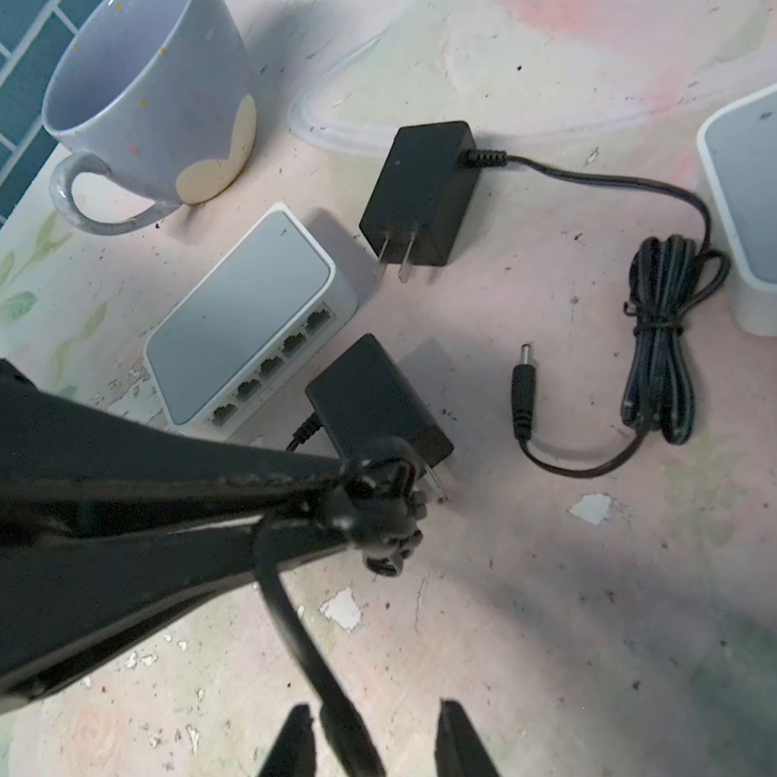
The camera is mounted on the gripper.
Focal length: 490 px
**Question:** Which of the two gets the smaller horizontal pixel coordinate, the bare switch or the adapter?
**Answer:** The bare switch

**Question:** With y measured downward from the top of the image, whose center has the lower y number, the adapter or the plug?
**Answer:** The adapter

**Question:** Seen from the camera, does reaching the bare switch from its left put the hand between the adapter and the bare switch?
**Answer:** No

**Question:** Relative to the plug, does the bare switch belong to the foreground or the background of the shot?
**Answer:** The background

